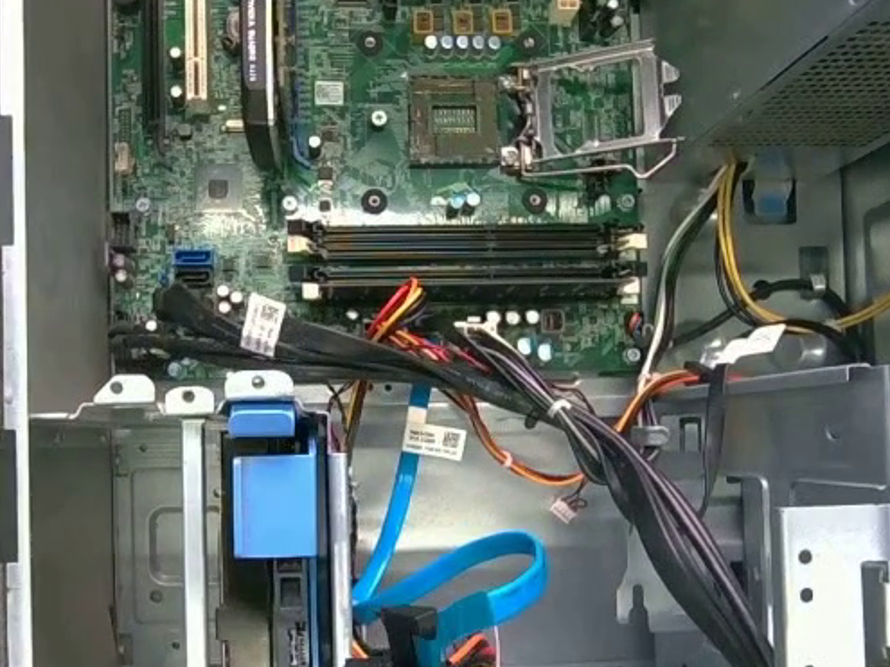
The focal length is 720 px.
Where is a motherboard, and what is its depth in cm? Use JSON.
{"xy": [326, 141], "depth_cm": 33.0}
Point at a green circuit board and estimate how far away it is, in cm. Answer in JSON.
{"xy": [365, 63], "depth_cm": 33.3}
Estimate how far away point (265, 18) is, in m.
0.261
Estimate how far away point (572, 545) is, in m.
0.346
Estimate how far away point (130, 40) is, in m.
0.328
